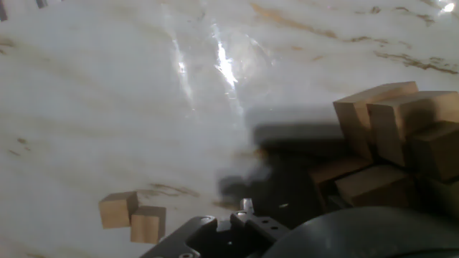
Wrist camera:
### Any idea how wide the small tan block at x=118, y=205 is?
3.6 cm.

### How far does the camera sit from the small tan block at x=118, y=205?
32.4 cm.

